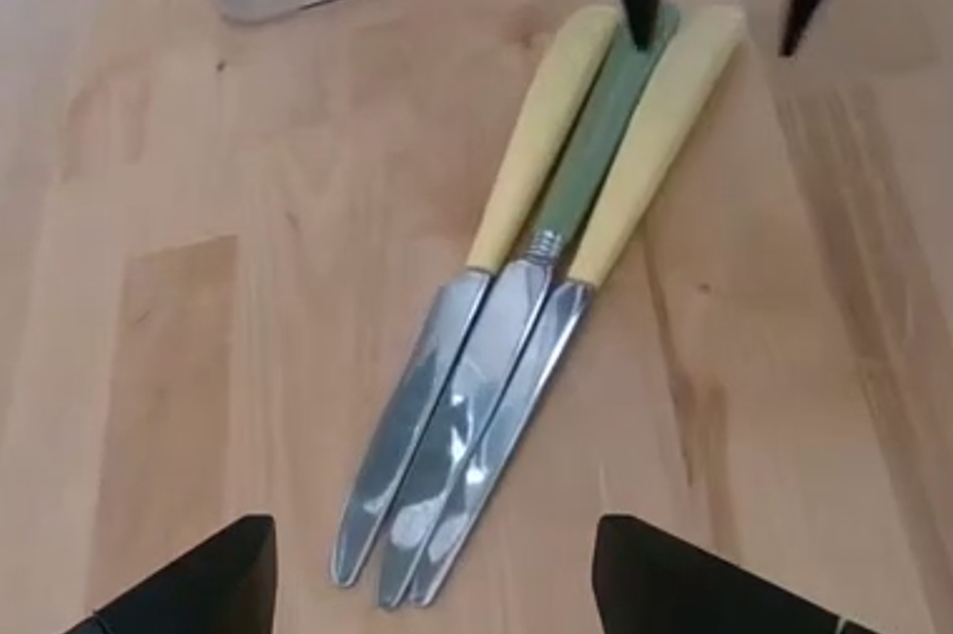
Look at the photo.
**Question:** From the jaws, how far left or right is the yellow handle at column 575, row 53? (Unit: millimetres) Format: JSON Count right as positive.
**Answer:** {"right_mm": 64}

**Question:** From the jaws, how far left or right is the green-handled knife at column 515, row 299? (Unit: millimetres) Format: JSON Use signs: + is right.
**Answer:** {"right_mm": 37}

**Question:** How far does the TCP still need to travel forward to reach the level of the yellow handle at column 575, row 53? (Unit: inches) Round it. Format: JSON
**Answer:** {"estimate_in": 8}

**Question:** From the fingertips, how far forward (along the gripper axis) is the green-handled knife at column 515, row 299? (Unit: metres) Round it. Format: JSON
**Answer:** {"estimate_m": 0.16}

